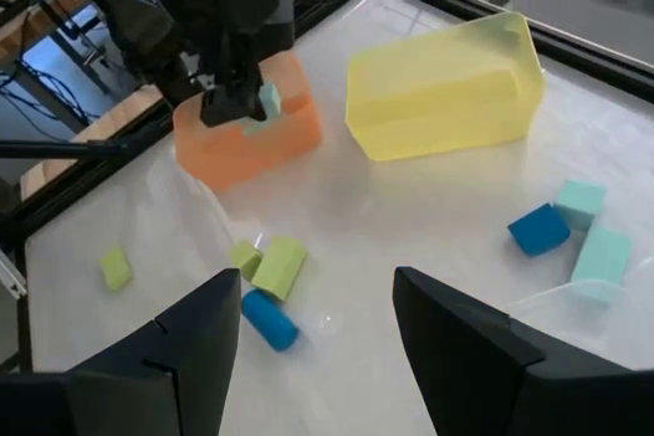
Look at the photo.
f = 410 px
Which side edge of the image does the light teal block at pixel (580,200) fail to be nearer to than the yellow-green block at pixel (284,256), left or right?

Left

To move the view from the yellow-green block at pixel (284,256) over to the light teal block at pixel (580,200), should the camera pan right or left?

Right

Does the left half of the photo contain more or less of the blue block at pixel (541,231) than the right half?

Less

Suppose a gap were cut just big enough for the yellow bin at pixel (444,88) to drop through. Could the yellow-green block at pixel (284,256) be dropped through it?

Yes

